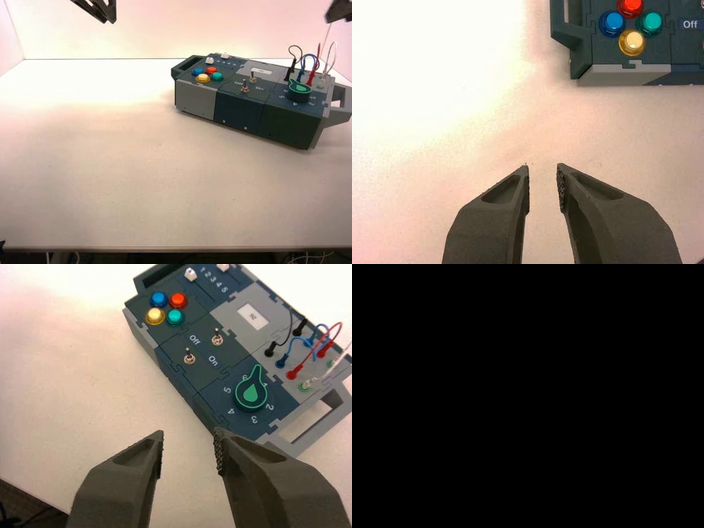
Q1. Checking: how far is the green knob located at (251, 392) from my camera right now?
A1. 316 millimeters.

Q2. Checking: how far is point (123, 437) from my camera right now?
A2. 416 millimeters.

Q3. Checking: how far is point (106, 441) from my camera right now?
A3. 416 millimeters.

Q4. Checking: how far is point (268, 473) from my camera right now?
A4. 80 millimeters.

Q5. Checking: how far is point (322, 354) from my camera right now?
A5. 334 millimeters.

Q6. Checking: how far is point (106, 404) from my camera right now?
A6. 440 millimeters.

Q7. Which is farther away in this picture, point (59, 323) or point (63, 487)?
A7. Point (59, 323).

